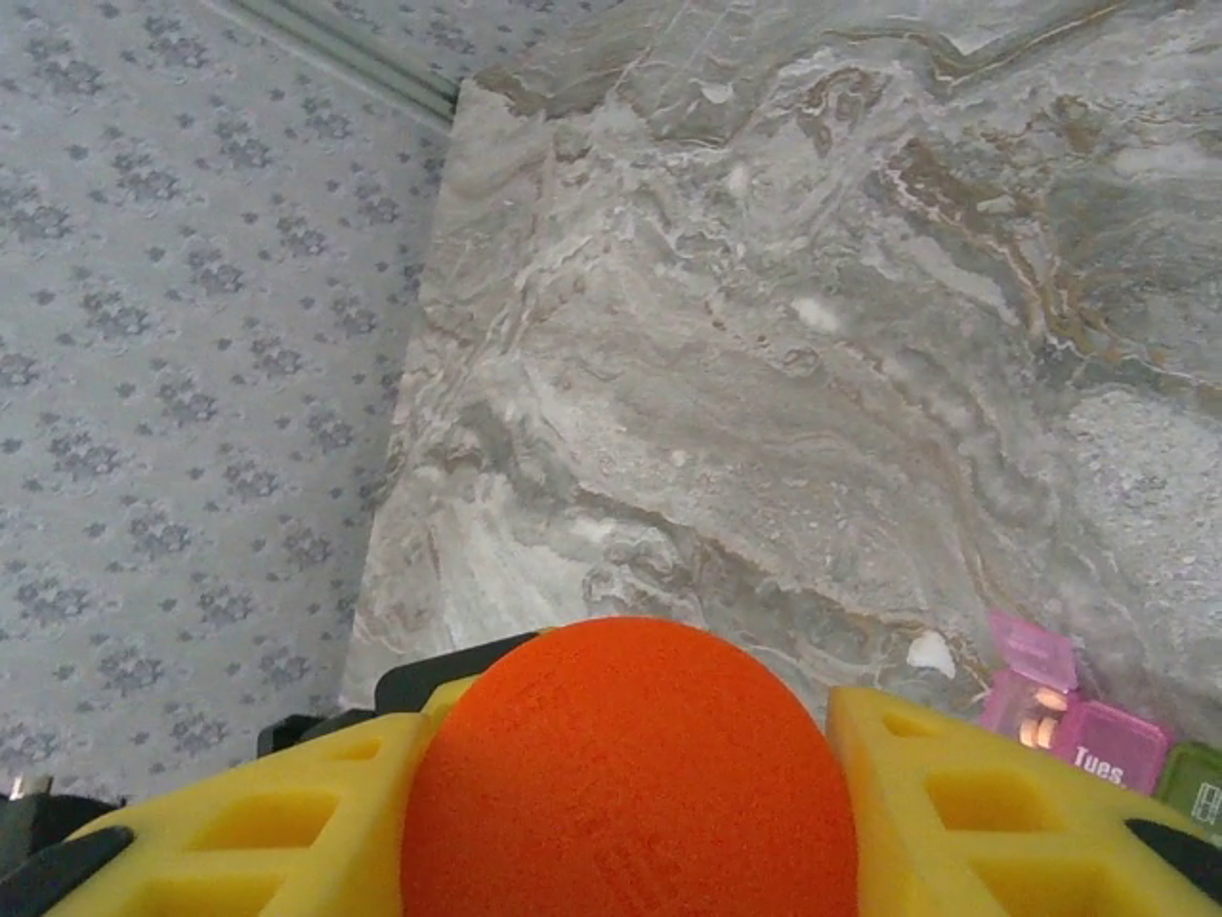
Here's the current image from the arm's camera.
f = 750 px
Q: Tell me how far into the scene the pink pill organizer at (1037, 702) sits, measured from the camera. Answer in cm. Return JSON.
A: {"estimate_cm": 27.6}
